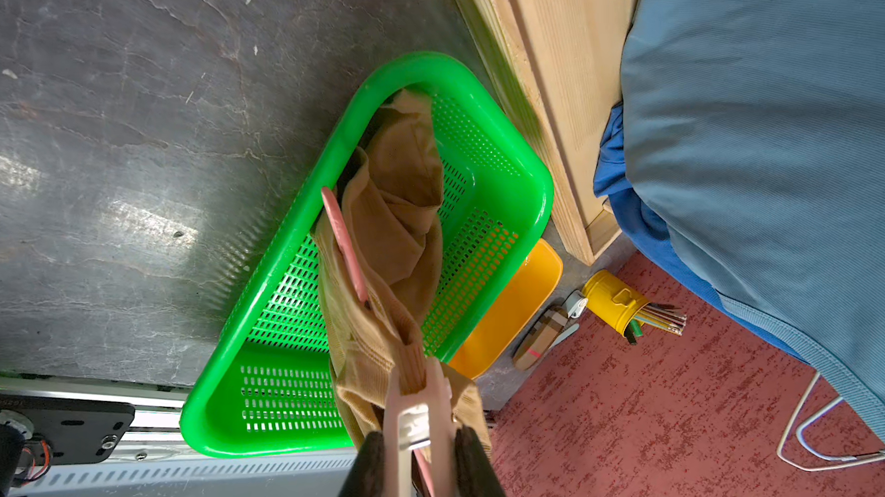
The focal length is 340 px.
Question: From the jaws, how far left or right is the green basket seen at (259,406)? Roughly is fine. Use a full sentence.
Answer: Relative to the jaws, the side-to-side position of the green basket seen at (259,406) is 0.17 meters left.

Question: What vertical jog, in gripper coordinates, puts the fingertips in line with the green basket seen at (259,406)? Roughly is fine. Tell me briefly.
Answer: Move the gripper 0.20 meters down.

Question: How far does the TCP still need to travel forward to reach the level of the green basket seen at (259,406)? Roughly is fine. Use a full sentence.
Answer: Along the gripper's pointing direction, the green basket seen at (259,406) lies ahead of the fingertips by 0.19 meters.

